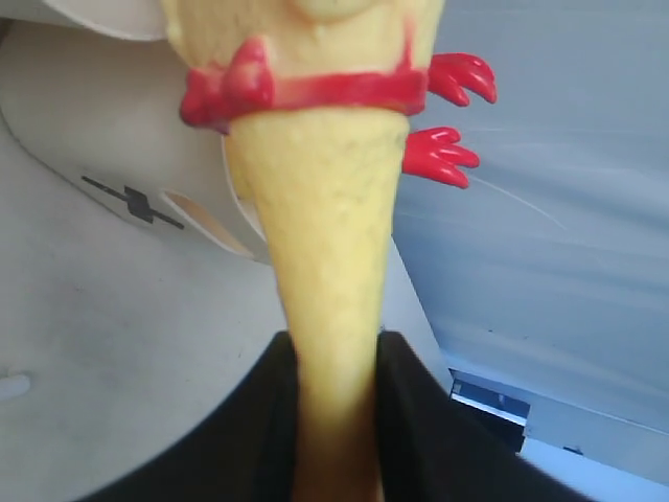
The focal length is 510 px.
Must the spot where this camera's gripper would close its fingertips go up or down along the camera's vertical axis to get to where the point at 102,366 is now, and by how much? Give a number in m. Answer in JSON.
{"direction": "down", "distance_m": 0.065}

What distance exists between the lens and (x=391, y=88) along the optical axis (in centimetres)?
8.1

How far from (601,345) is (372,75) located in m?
1.439

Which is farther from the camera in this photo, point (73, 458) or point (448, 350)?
point (448, 350)

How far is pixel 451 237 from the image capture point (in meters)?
1.086

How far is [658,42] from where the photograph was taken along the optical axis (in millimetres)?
541

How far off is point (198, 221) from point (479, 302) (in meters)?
1.181

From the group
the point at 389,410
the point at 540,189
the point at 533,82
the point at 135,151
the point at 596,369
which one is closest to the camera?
the point at 389,410

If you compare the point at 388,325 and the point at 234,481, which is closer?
the point at 234,481

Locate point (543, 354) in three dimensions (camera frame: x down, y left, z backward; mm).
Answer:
(367, -610, -1506)

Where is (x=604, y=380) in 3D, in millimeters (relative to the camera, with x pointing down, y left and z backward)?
(447, -796, -1524)

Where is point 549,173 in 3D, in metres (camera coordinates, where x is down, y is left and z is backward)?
(-0.083, -0.329, -0.787)

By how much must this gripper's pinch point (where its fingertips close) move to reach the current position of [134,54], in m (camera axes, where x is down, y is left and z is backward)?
(-0.100, 0.080, -0.085)

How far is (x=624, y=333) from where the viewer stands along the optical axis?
3.924ft

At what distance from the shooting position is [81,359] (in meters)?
0.341

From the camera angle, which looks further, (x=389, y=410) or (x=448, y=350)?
(x=448, y=350)

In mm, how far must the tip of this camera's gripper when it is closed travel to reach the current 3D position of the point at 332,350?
26

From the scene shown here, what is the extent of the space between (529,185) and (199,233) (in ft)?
2.202

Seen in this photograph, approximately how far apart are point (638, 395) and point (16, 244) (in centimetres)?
172.6

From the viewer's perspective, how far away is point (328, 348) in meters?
0.096

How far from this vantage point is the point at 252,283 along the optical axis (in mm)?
528

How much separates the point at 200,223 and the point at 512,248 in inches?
34.51

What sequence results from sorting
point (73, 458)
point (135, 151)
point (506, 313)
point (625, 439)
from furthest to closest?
point (625, 439)
point (506, 313)
point (73, 458)
point (135, 151)

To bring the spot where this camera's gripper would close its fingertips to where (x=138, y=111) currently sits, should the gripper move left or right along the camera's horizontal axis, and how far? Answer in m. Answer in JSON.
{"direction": "left", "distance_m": 0.079}

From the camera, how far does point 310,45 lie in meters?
0.077

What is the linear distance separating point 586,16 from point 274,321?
0.469 metres

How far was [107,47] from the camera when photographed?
212 millimetres
